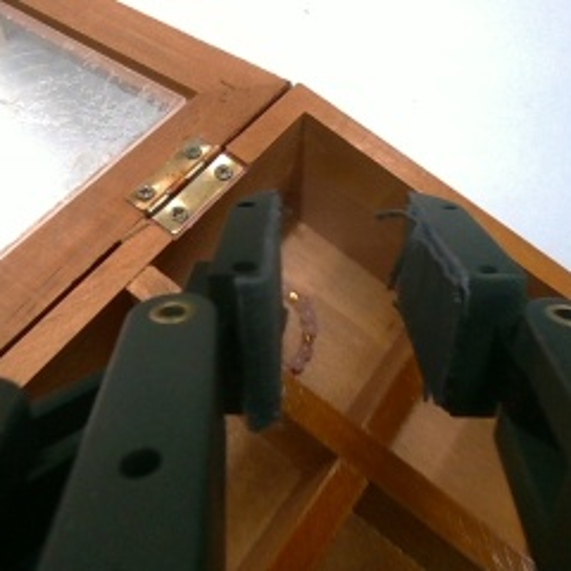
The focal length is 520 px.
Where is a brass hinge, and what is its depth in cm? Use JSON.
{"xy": [201, 172], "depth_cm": 12.3}
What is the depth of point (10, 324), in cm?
10.4
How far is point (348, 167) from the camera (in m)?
0.139
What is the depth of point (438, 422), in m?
0.159
